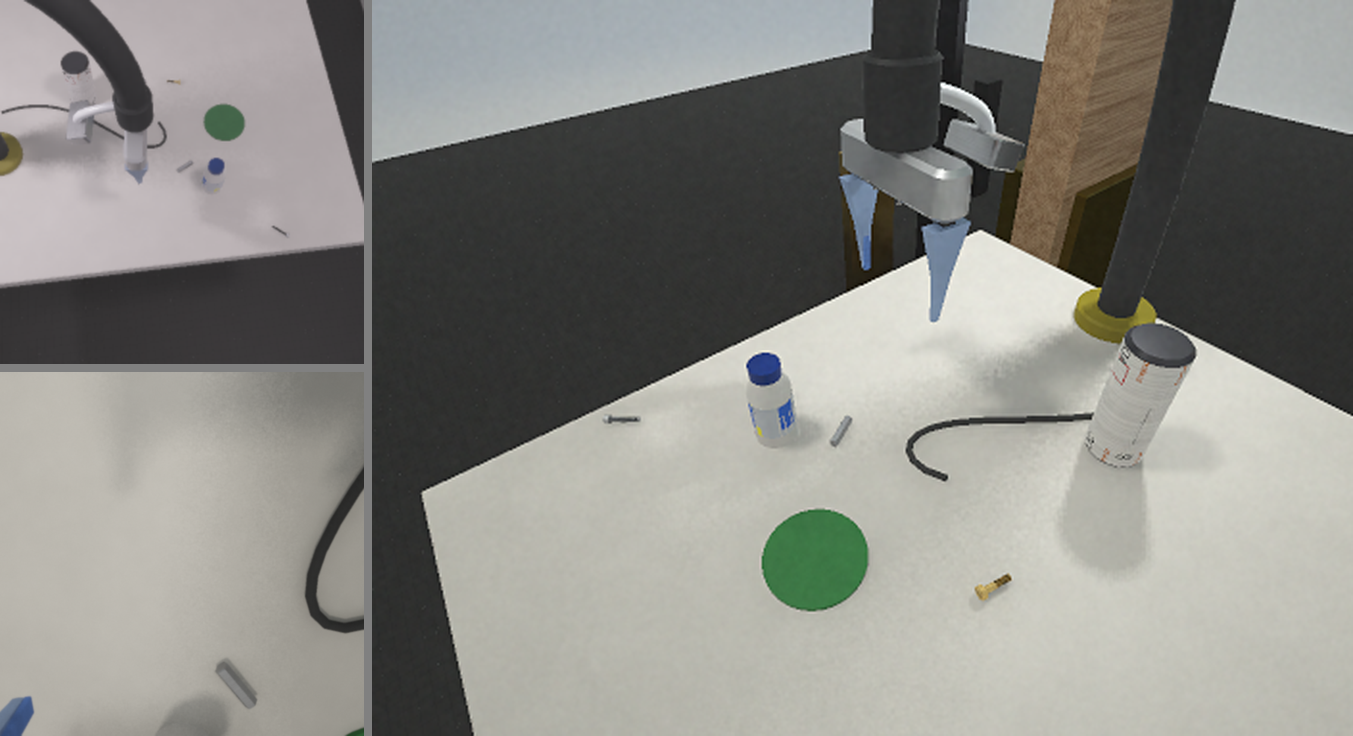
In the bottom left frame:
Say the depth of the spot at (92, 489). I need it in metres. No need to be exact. 0.22
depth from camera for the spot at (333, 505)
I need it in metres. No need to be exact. 0.23
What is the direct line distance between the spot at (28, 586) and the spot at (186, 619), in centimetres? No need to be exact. 10
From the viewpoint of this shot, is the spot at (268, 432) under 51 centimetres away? Yes.
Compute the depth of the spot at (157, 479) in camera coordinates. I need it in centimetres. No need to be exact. 22
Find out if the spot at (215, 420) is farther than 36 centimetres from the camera No.
